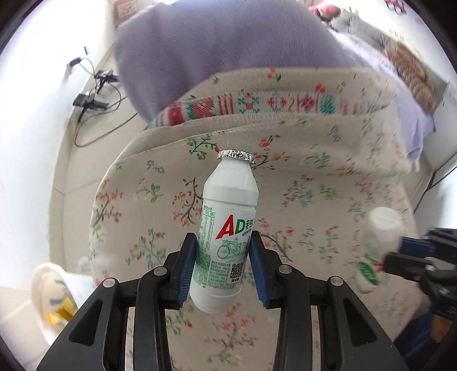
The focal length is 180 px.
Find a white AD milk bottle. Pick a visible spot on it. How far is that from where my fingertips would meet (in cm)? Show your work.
Where the fingertips would meet: pixel (223, 238), depth ≈ 13.1 cm
White AD milk bottle: pixel (230, 192), depth ≈ 9.8 cm
Forward = object depth − fingertip depth = 9.8 − 13.1 = -3.3 cm
Right of the fingertips ≈ 0.4 cm
Down from the fingertips ≈ -3.5 cm
Straight-line distance = √(forward² + right² + down²) = √((-3.3)² + 0.4² + (-3.5)²) = 4.8 cm
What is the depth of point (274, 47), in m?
0.105
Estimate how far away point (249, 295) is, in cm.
16.5
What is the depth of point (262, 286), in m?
0.073
